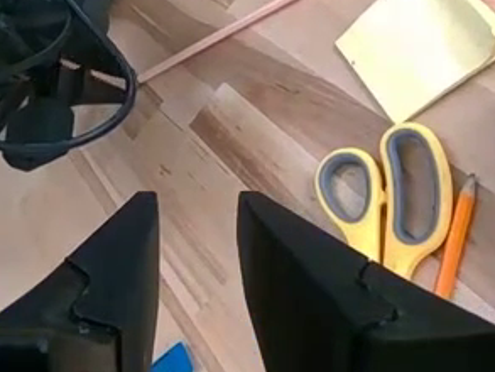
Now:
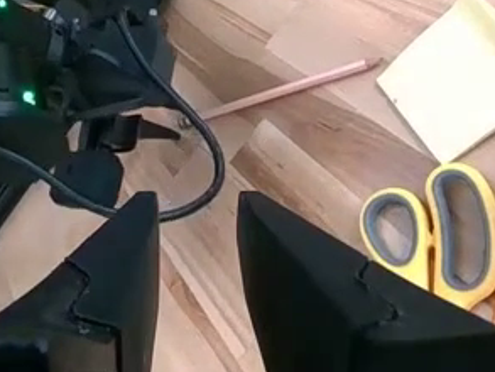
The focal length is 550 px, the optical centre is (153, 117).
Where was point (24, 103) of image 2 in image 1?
moved
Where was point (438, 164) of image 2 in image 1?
[392, 124]
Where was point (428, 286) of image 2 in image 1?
[381, 242]
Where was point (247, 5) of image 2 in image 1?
out of view
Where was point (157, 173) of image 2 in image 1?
[116, 137]
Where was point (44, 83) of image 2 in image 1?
moved
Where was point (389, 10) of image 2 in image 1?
out of view
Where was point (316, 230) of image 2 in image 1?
on the gripper
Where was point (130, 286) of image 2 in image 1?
on the gripper
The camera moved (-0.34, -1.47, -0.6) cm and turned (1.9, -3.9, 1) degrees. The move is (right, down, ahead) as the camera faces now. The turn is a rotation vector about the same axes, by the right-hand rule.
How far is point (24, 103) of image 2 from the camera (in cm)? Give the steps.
In image 1: it moved, so can't triangulate
Estimated depth ≈ 29.0 cm
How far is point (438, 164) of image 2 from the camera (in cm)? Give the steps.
In image 1: (392, 124)
Lens distortion: small
With the camera's turn undone = (392, 124) rotated by (-1.9, 3.9, -1) degrees = (438, 138)
Disparity in y = 138 − 164 = -26 px
Pixels from centre = 138 − 117 = 21 px
Depth = (focal length × move down − pixels from centre × move ahead) ÷ disparity = (550 × (-1.47) − 21 × (-0.6)) ÷ (-26) = (-808.5 − (-12.6)) ÷ (-26) = -795.9 ÷ (-26) = 30.6 cm
